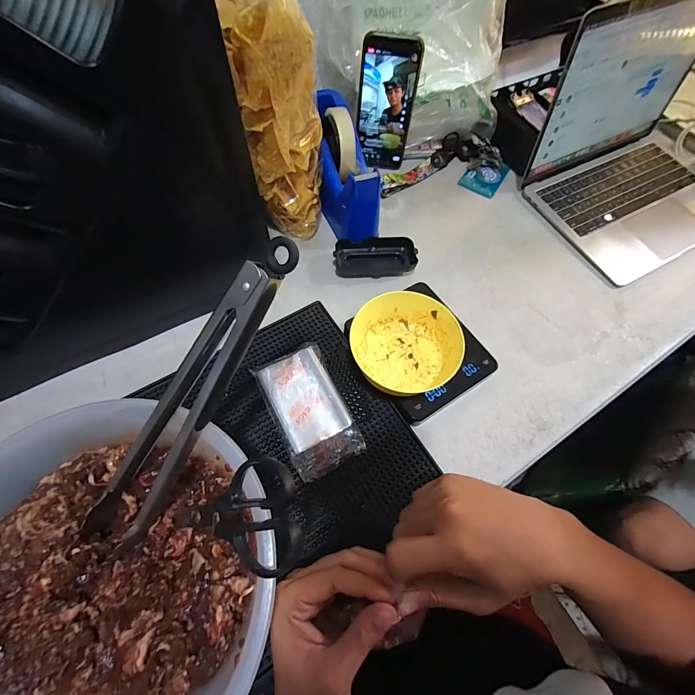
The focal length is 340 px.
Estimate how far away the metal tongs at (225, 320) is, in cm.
24.5
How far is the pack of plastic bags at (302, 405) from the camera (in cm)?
37.0
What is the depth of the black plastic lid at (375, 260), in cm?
46.8
